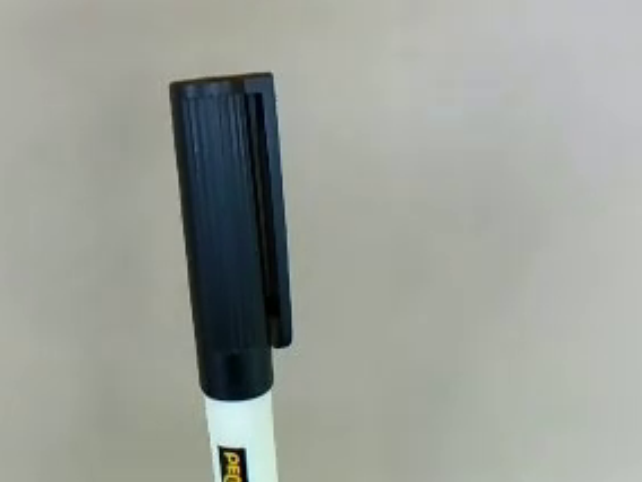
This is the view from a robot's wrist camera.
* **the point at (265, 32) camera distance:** 0.184 metres
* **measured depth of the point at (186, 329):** 0.202 metres
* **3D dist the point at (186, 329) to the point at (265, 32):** 0.075 metres
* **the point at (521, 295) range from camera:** 0.204 metres
